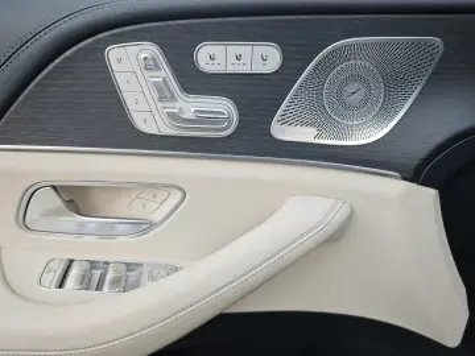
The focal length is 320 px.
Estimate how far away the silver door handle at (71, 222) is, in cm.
39.0
